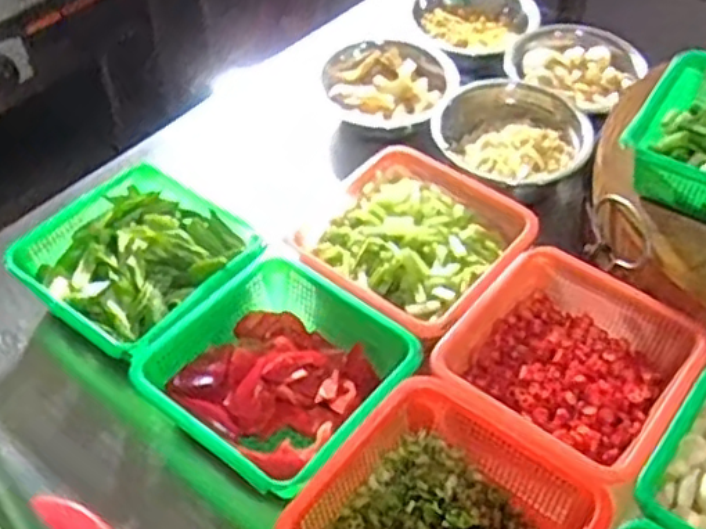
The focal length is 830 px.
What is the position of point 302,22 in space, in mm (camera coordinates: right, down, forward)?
(-104, -502, 1744)

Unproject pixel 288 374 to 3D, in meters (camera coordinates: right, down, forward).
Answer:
(-0.051, 0.088, 0.664)

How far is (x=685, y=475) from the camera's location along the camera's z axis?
1.928ft

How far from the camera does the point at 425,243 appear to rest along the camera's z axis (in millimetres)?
710

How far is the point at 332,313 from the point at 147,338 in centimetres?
15.0

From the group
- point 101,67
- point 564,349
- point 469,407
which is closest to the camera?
point 469,407

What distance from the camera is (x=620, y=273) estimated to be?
69.8 cm

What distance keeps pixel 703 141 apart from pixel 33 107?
1415mm

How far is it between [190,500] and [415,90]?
0.49 meters

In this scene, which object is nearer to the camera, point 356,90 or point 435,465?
point 435,465

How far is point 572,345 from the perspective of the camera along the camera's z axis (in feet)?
2.23

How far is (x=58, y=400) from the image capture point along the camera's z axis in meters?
0.68

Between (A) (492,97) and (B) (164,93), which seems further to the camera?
(B) (164,93)

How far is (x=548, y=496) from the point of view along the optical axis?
24.83 inches

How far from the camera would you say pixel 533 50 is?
3.002ft

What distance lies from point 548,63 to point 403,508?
1.816ft

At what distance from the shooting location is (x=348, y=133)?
0.86 meters

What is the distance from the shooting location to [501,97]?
864 mm

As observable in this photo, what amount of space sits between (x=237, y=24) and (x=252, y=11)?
4.0 centimetres

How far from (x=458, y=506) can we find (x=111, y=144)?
4.818ft

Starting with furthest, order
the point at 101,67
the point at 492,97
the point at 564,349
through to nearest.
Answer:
the point at 101,67 > the point at 492,97 > the point at 564,349

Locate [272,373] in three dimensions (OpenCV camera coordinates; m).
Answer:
(-0.064, 0.087, 0.661)
